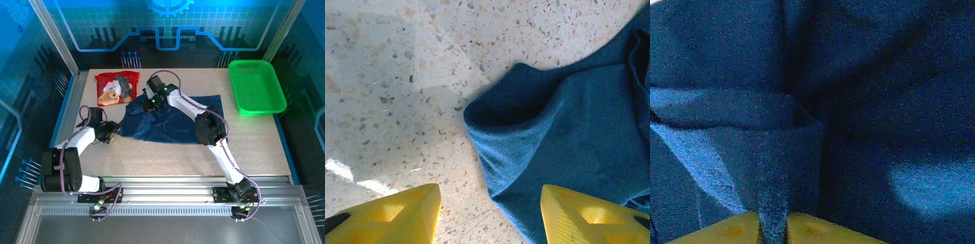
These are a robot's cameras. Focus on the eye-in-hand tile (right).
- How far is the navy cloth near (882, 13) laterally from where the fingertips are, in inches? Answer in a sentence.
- To line the gripper up with the navy cloth near (882, 13), it needs to move 1.5 in to the right.
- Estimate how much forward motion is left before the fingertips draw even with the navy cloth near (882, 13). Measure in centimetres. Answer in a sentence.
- The fingertips would come level with the navy cloth near (882, 13) after a forward move of 5.1 cm.
